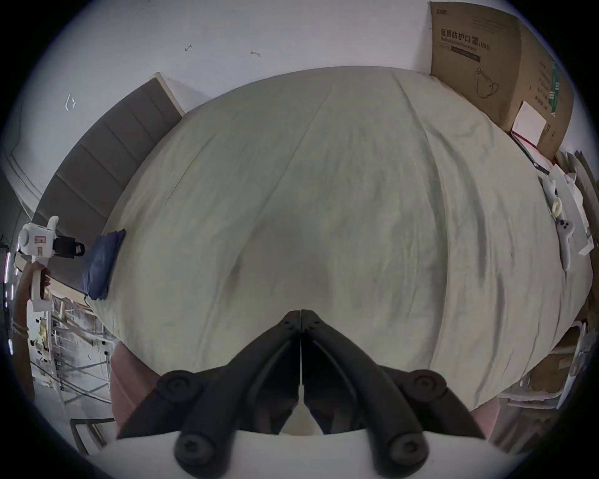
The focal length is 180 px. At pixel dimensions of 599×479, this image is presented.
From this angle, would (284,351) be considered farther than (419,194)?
No

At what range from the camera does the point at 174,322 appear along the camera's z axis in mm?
177

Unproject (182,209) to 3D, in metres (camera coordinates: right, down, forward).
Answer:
(-0.209, -0.055, 0.269)

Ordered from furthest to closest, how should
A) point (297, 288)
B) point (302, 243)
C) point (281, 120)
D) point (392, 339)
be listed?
point (281, 120), point (302, 243), point (297, 288), point (392, 339)

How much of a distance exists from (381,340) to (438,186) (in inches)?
7.91

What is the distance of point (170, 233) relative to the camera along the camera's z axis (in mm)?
250

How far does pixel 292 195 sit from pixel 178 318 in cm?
22.0

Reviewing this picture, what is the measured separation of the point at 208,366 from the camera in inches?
5.77

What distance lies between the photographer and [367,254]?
0.166 m

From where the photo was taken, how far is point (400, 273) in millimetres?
150

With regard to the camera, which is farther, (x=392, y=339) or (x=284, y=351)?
(x=392, y=339)

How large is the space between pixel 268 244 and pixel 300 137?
0.208 meters

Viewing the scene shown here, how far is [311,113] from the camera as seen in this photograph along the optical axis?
1.054 feet

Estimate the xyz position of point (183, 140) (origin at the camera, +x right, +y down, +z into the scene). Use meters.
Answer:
(-0.399, -0.342, 0.461)

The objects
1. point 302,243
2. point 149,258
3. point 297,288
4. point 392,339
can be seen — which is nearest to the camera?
point 392,339

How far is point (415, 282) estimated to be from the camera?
0.142 meters

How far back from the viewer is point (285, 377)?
2.75 inches

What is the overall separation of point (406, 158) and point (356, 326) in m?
0.234

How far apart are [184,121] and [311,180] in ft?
2.893

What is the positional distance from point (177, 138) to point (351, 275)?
748 mm

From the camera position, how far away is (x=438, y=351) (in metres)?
0.107

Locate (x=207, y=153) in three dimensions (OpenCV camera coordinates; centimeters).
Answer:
(-21.0, -19.8, 34.1)

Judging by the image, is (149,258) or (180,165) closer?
(149,258)
